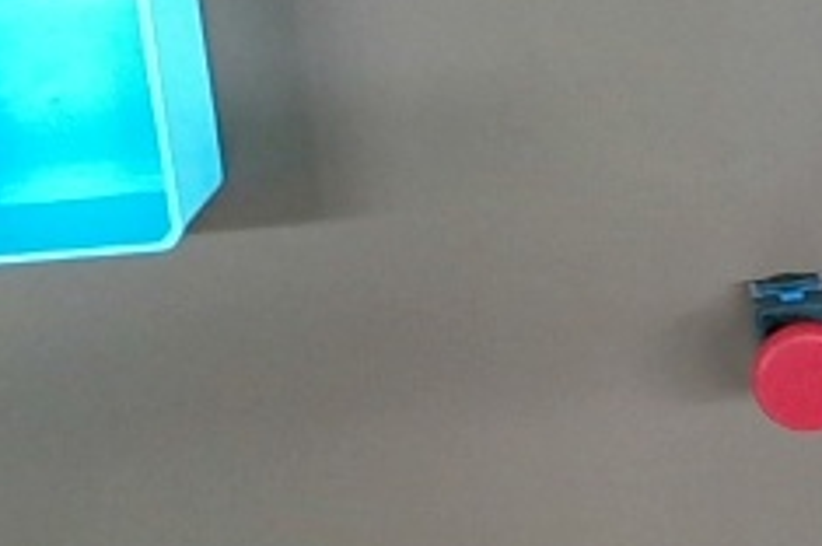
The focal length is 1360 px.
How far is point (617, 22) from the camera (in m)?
0.528
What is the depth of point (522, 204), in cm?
54.2
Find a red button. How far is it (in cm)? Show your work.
Pixel: (806, 365)
Edge pixels: (809, 323), (809, 428)
Apparent size = 428 − 323 = 105 px
Real size ≈ 3.7 cm
Distance = focal length × real size / apparent size = 1360 × 3.7 / 105 = 47.9 cm
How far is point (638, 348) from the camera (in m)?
0.547
